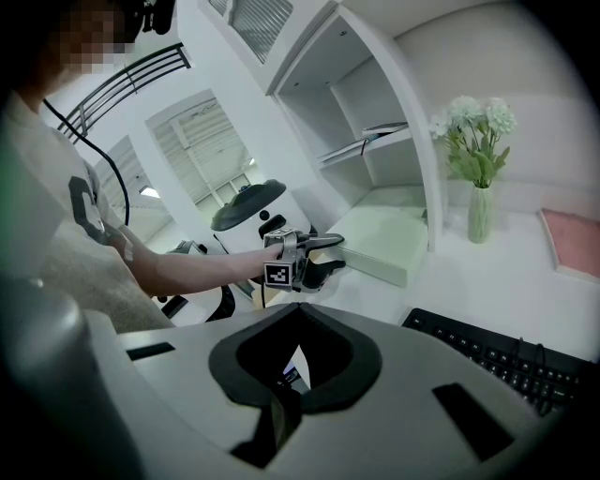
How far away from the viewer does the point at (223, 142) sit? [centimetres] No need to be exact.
Around 254 centimetres
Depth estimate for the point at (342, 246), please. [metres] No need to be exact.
Around 0.33 metres
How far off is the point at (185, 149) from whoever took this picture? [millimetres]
Around 1847 millimetres
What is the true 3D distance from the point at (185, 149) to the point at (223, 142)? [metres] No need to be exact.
Around 0.93 metres
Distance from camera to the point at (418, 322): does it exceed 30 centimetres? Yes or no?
No
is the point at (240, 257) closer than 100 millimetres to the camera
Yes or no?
No
